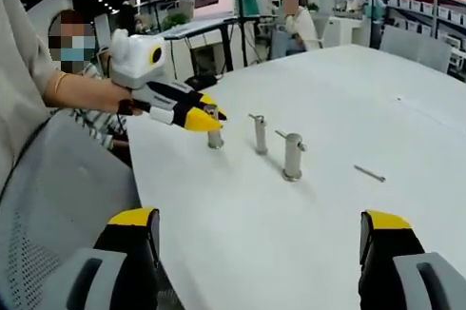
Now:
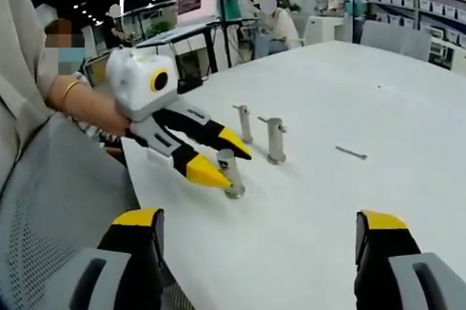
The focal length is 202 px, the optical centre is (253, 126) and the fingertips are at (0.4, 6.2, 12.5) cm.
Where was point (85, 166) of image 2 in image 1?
[86, 169]
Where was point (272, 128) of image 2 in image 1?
[290, 145]
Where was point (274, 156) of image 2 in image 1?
[289, 172]
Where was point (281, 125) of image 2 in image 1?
[300, 142]
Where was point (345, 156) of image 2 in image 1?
[362, 176]
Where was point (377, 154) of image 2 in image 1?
[393, 175]
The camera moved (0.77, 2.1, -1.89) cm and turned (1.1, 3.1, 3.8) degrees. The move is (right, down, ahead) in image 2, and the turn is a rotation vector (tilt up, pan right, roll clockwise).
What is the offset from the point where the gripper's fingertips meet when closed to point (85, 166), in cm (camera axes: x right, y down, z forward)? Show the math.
In image 1: (86, 169)
Lens distortion: too large to triangulate
Depth ≈ 21.7 cm
Right of the camera ≈ -25.0 cm
Down from the camera ≈ 6.1 cm
Offset = (right, down, depth) - fingertips = (-25.0, 6.1, 21.7) - (0.4, 6.2, 12.5) = (-25.4, -0.1, 9.2) cm
Between the fingers? no
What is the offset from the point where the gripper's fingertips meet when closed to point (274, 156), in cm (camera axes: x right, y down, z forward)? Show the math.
In image 1: (289, 172)
Lens distortion: small
With the camera's turn undone = (289, 172) rotated by (-1.1, -3.1, -3.8) degrees = (281, 174)
Parallax in y = 174 - 156 = 18 px
Pixels from centre = 174 - 126 = 48 px
Depth = (focal length * move down - pixels from centre * move ahead) / parallax = (202 * 2.1 - 48 * (-1.89)) / 18 = (424.2 - (-90.72)) / 18 = 514.92 / 18 = 28.6 cm
Right of the camera ≈ 3.0 cm
Down from the camera ≈ 4.4 cm
Offset = (right, down, depth) - fingertips = (3.0, 4.4, 28.6) - (0.4, 6.2, 12.5) = (2.6, -1.8, 16.1) cm
Between the fingers? no
